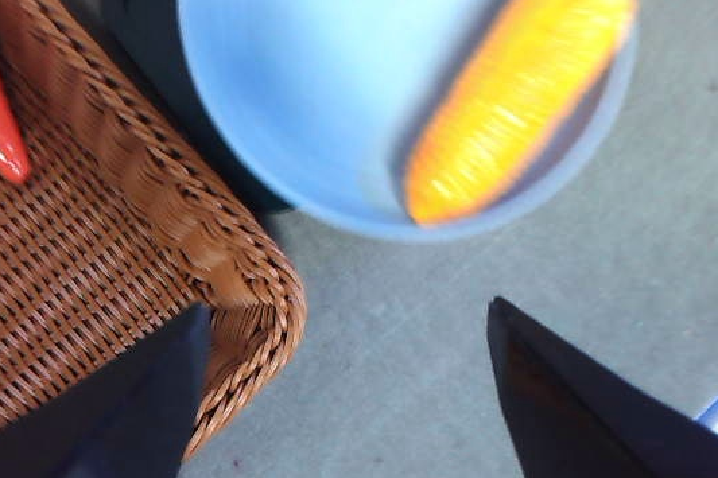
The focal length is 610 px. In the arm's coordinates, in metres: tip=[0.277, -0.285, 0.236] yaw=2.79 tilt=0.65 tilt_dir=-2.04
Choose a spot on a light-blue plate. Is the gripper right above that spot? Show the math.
Light-blue plate: pixel (313, 20)
Where the gripper would land: (320, 336)
Error right in the picture ≈ -0.007 m
Error up in the picture ≈ 0.154 m
Picture right, in the arm's axes = (cos(yaw), sin(yaw)) = (cos(2.79), sin(2.79)) = (-0.939, 0.344)
Picture up, in the arm's axes = (-sin(yaw), cos(yaw)) = (-0.344, -0.939)
Move = error right × picture right + error up × picture up = -0.007 × (-0.939, 0.344) + 0.154 × (-0.344, -0.939) = (-0.046, -0.147) m
New position = tip + move = (0.277, -0.285) + (-0.046, -0.147) = (0.231, -0.432) m
Length of the move = √((-0.046)² + (-0.147)²) = 0.154 m
Lined up (within 0.02 m)? 0.154 ≥ 0.02, so no
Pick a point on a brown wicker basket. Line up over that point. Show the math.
Brown wicker basket: pixel (73, 251)
Where the gripper would land: (320, 336)
Error right in the picture ≈ -0.126 m
Error up in the picture ≈ 0.042 m
Picture right, in the arm's axes = (cos(yaw), sin(yaw)) = (cos(2.79), sin(2.79)) = (-0.939, 0.344)
Picture up, in the arm's axes = (-sin(yaw), cos(yaw)) = (-0.344, -0.939)
Move = error right × picture right + error up × picture up = -0.126 × (-0.939, 0.344) + 0.042 × (-0.344, -0.939) = (0.104, -0.083) m
New position = tip + move = (0.277, -0.285) + (0.104, -0.083) = (0.381, -0.368) m
Length of the move = √(0.104² + (-0.083)²) = 0.133 m
Lined up before the move (within 0.02 m)? 0.133 ≥ 0.02, so no
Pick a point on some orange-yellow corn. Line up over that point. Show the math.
Orange-yellow corn: pixel (516, 88)
Where the gripper would land: (320, 336)
Error right in the picture ≈ 0.085 m
Error up in the picture ≈ 0.107 m
Picture right, in the arm's axes = (cos(yaw), sin(yaw)) = (cos(2.79), sin(2.79)) = (-0.939, 0.344)
Picture up, in the arm's axes = (-sin(yaw), cos(yaw)) = (-0.344, -0.939)
Move = error right × picture right + error up × picture up = 0.085 × (-0.939, 0.344) + 0.107 × (-0.344, -0.939) = (-0.117, -0.071) m
New position = tip + move = (0.277, -0.285) + (-0.117, -0.071) = (0.160, -0.356) m
Length of the move = √((-0.117)² + (-0.071)²) = 0.137 m
Lined up before the move (within 0.02 m)? 0.137 ≥ 0.02, so no
